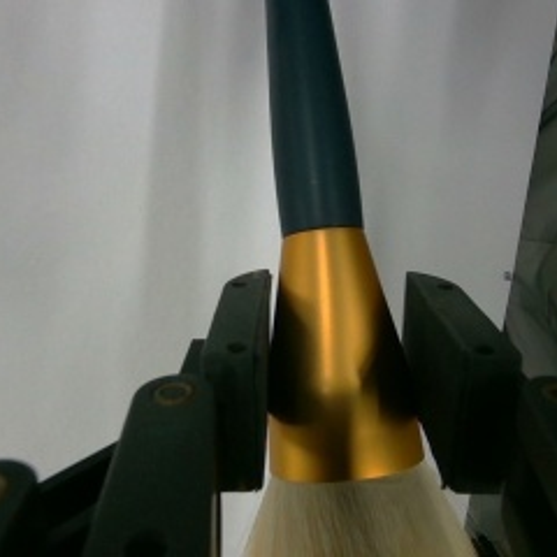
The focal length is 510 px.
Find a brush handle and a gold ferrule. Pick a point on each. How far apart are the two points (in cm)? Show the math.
Brush handle: at (319, 203), depth ≈ 8.3 cm
Gold ferrule: at (342, 423), depth ≈ 7.8 cm
Gap in the image plane ≈ 3.5 cm
Depth gap = 8.3 - 7.8 = 0.5 cm
Distance = √(gap in the image plane² + depth gap²) = √(3.5² + 0.5²) = 3.5 cm
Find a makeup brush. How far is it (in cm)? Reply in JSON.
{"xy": [353, 497], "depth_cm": 7.7}
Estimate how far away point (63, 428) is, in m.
0.19
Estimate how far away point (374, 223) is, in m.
0.18
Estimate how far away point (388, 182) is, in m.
0.18
